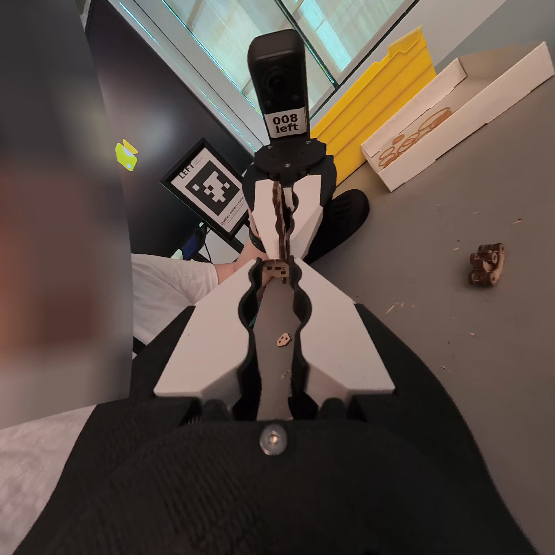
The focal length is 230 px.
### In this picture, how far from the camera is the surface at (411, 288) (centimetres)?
19.5 cm

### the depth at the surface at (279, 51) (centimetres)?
17.3 cm

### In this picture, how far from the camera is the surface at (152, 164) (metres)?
1.509 m

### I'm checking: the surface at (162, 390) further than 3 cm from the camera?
yes

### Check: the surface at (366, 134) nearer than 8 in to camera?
no

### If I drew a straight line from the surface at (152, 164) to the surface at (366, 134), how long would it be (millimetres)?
1525 mm

